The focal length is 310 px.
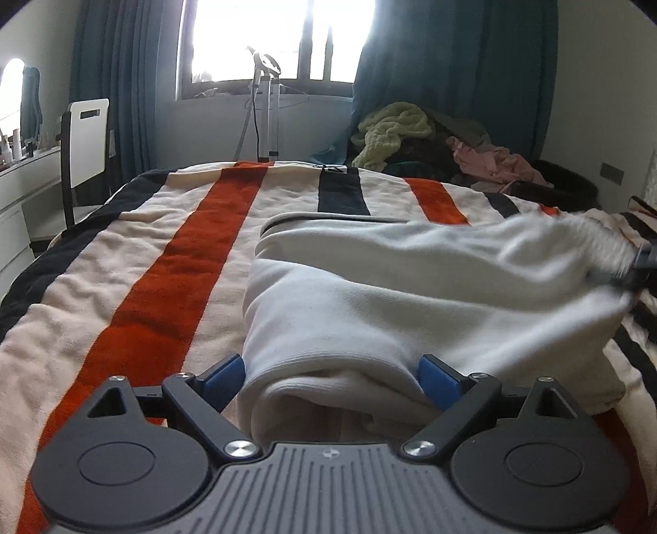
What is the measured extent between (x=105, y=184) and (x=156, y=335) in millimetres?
1471

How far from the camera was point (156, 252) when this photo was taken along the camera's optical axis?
13.04 inches

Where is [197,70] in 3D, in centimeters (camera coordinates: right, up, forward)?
(-81.9, 131.0, 136.8)

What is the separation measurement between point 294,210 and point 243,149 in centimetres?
127.5

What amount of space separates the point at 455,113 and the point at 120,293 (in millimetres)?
1872

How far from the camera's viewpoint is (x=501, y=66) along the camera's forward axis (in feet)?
4.386

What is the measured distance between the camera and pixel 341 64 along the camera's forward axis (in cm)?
146.3

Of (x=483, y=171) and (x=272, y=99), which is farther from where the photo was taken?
(x=272, y=99)

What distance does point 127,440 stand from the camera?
0.055 metres

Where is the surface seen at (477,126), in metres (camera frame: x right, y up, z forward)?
(0.798, 0.896, 1.398)

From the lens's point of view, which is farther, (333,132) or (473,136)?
(333,132)

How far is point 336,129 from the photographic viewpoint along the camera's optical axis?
61.66 inches

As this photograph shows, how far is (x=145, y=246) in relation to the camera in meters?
0.339

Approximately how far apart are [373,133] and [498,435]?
1473 millimetres

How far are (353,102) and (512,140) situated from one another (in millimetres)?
1105

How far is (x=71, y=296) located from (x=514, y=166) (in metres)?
1.673

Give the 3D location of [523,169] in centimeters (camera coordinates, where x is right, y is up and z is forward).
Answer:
(95.9, 59.8, 125.3)

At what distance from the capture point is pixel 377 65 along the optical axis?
1307 millimetres

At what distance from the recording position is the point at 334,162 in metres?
1.454

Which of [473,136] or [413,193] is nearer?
[413,193]

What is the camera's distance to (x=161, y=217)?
414 millimetres

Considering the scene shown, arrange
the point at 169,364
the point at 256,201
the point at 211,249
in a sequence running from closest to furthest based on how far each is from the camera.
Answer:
the point at 169,364, the point at 211,249, the point at 256,201

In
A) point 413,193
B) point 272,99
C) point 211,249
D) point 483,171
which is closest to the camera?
point 211,249
